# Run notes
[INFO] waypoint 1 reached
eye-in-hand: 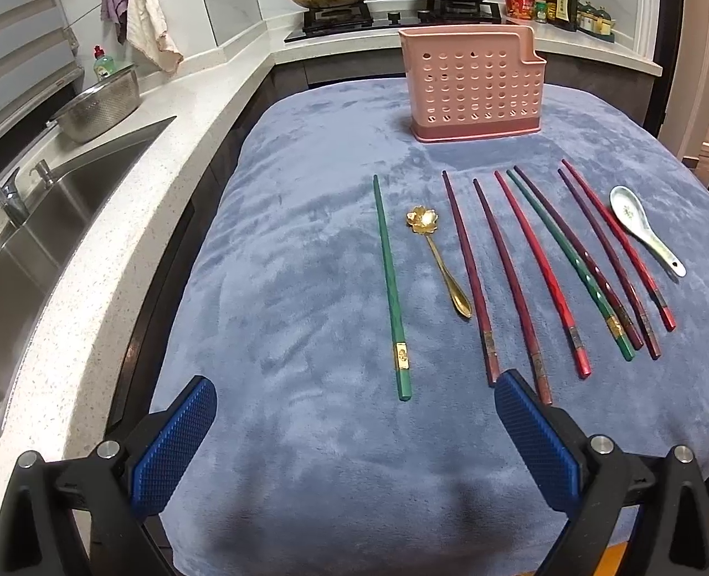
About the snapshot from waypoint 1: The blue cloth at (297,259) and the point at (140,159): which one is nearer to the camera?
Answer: blue cloth at (297,259)
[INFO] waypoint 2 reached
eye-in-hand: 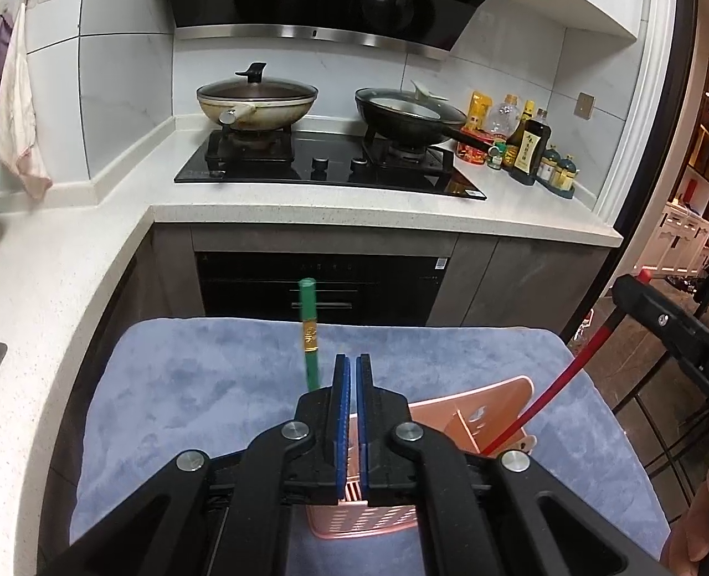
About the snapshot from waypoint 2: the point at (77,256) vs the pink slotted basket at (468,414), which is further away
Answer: point at (77,256)
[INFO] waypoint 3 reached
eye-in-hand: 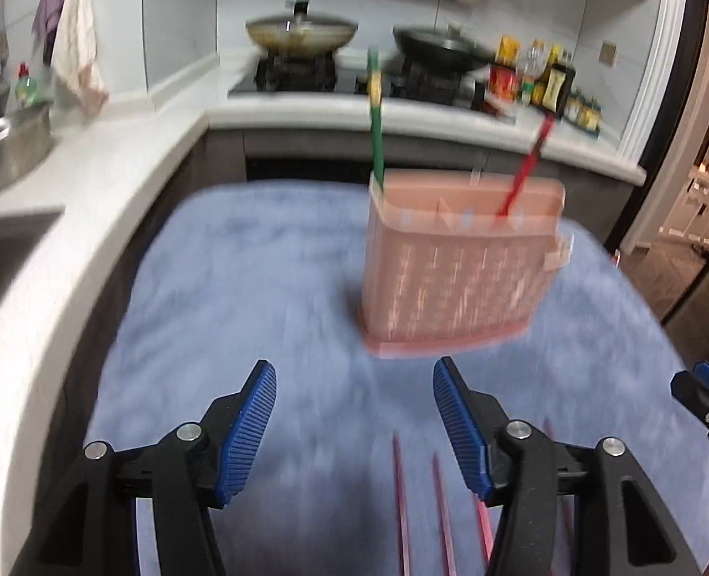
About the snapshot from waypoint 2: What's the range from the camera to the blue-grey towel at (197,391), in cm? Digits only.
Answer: 36.5
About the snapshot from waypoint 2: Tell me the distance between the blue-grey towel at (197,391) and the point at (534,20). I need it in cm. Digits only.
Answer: 155.5
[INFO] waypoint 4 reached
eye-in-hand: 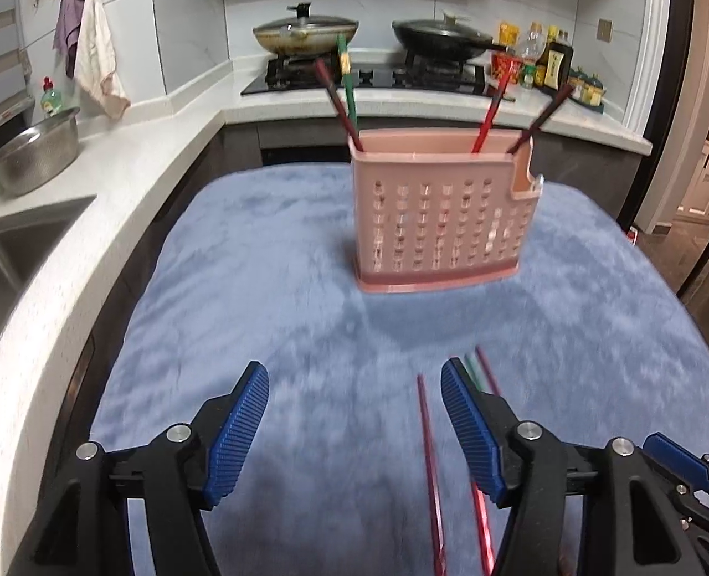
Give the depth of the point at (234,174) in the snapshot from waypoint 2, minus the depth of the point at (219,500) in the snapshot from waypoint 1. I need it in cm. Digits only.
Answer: 53.5
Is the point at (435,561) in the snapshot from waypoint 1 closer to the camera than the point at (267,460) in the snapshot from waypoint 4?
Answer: Yes.
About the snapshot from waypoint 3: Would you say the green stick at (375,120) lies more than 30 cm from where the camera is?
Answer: No.
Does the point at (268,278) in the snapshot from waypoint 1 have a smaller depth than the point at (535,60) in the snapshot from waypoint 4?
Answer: Yes.
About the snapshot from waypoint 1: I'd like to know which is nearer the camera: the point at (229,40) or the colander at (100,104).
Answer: colander at (100,104)
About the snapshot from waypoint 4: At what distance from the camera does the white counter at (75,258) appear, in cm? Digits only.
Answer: 30.9
